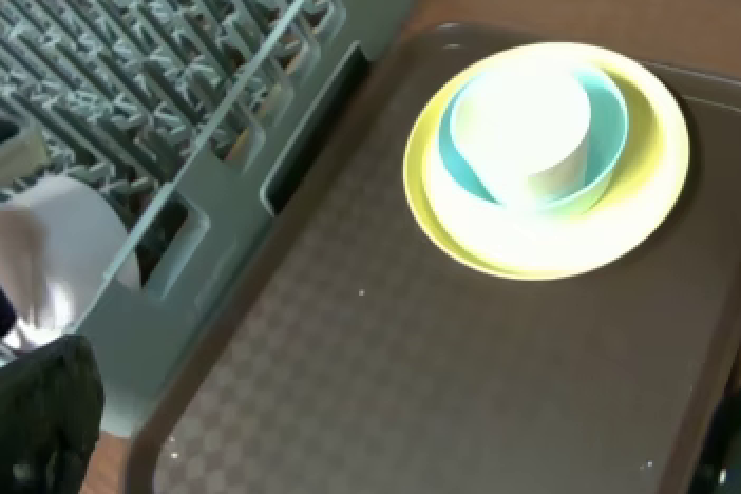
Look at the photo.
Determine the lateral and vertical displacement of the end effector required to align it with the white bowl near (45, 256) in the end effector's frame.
Left: 9.0 inches; down: 6.1 inches
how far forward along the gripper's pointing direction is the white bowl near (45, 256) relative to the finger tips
Around 10.5 inches
